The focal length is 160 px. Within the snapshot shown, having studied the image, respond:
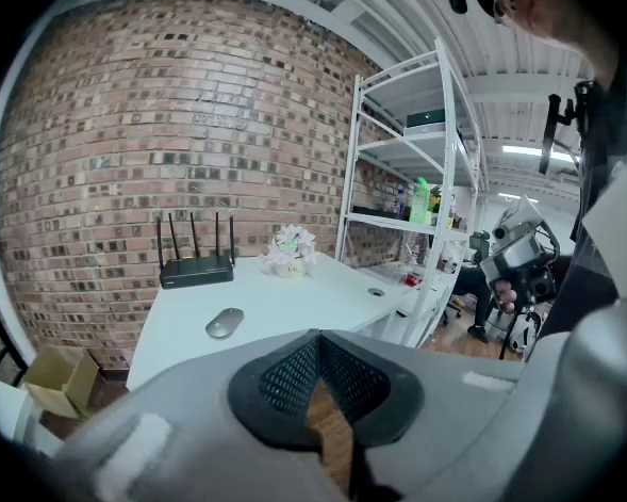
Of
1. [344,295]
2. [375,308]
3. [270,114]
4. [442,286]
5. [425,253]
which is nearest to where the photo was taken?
[375,308]

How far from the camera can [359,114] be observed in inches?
31.30

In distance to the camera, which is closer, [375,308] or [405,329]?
[375,308]

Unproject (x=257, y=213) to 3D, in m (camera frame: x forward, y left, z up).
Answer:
(0.749, 0.274, 0.181)

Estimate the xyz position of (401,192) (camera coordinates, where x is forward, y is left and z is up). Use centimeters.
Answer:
(95.3, -58.5, 39.0)

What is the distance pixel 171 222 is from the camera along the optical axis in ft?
1.651

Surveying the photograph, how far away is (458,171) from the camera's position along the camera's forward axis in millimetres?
751

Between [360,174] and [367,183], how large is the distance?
0.101 meters

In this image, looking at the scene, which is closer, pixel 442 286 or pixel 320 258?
pixel 320 258

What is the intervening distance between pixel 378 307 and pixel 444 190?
0.491 meters

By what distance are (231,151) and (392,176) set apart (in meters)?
1.201

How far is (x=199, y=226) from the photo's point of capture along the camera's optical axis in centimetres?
62.5

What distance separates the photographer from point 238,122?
1.875 feet

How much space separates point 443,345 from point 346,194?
1578 millimetres

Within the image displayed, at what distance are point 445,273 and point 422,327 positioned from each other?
0.632 meters

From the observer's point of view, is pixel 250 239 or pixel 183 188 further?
pixel 250 239

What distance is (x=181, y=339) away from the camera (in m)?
0.259

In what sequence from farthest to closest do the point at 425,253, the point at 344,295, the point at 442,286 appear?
the point at 425,253
the point at 442,286
the point at 344,295

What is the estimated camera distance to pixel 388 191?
1217 millimetres

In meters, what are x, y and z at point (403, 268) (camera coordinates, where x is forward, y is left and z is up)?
(1.023, -0.626, -0.119)

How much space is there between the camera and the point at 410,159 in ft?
2.692

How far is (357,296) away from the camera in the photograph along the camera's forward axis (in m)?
0.524

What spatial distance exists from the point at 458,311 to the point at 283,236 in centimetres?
231.2
